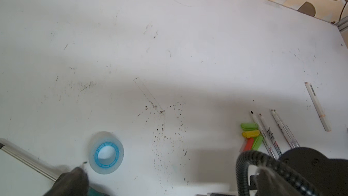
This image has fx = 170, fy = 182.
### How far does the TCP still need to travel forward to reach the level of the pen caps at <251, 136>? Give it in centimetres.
22.3 centimetres

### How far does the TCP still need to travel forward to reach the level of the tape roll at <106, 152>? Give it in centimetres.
14.3 centimetres

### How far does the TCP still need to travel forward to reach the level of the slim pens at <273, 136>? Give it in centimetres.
24.4 centimetres

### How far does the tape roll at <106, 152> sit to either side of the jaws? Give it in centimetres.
left by 10.7 centimetres

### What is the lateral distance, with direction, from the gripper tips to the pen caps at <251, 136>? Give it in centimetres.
right by 17.4 centimetres

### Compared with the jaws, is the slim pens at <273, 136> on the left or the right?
right

